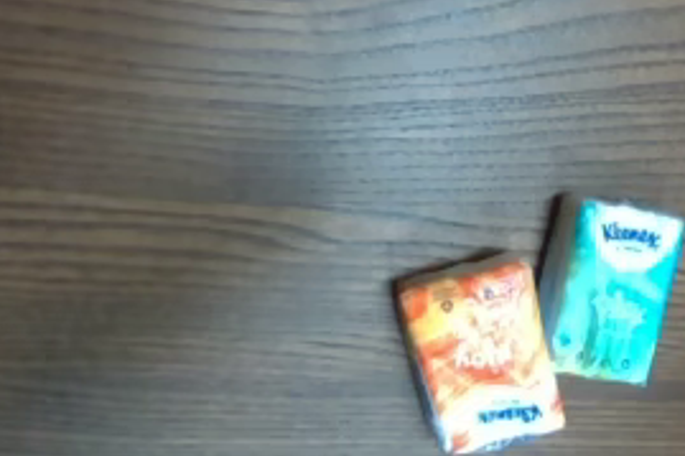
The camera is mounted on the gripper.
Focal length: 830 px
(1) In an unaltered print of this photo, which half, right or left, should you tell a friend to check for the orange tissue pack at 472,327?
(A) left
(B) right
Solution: (B) right
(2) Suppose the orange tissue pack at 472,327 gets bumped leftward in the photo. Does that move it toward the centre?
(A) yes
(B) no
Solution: (A) yes
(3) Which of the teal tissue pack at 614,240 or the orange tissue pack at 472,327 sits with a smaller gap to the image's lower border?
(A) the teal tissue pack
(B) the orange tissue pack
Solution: (B) the orange tissue pack
